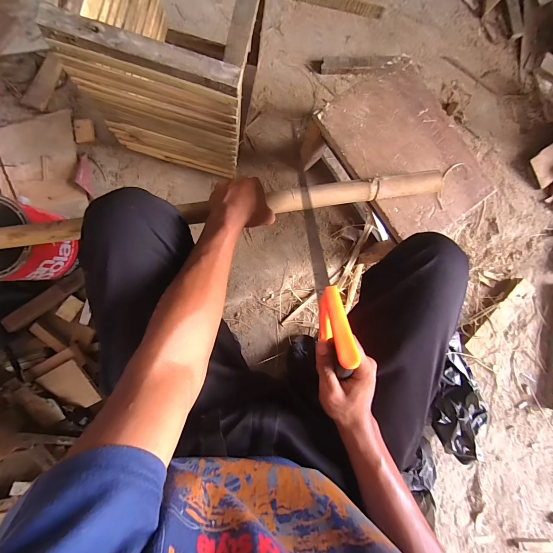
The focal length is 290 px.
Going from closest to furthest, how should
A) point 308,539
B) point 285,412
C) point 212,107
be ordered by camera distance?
point 308,539 < point 285,412 < point 212,107

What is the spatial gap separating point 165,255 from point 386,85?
1.677ft

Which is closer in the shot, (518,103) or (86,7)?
(86,7)

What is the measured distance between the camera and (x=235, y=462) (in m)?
0.318

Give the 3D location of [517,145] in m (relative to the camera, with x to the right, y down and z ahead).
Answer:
(0.664, -0.361, 0.797)

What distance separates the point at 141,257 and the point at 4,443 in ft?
1.962

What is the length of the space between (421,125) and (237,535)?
66.3 cm

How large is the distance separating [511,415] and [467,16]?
1.136 meters

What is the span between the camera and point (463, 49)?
81.3 cm

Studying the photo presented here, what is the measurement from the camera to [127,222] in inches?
14.32

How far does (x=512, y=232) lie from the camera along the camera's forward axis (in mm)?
811

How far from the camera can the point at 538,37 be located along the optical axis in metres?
0.808

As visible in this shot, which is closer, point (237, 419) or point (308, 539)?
point (308, 539)

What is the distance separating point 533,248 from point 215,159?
0.914 m

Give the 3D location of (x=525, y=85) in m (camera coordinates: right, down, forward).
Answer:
(0.701, -0.539, 0.816)

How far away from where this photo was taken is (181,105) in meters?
0.480

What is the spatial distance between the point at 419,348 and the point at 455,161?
38.0 centimetres

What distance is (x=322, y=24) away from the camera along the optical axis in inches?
30.52

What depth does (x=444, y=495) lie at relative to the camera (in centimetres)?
80.3

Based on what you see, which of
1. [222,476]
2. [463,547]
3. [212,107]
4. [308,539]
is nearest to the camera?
[308,539]

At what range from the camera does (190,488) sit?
9.78 inches

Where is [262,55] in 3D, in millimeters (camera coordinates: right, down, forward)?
(-37, -572, 751)
